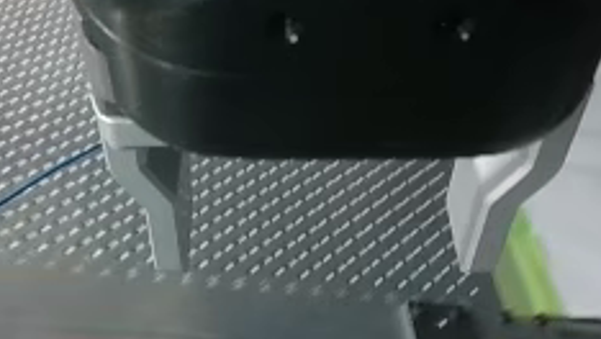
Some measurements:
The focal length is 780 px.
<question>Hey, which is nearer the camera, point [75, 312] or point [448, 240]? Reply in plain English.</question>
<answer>Point [75, 312] is closer.</answer>
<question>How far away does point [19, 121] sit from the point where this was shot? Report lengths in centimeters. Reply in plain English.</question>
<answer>About 67.0 cm.</answer>
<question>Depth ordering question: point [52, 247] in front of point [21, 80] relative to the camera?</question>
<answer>yes</answer>
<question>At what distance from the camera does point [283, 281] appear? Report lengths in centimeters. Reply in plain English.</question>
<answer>That's 60.0 cm.</answer>
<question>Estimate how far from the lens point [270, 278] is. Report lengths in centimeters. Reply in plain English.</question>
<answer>Close to 59.8 cm.</answer>
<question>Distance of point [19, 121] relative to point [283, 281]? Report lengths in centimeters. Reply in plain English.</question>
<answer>27.3 cm</answer>
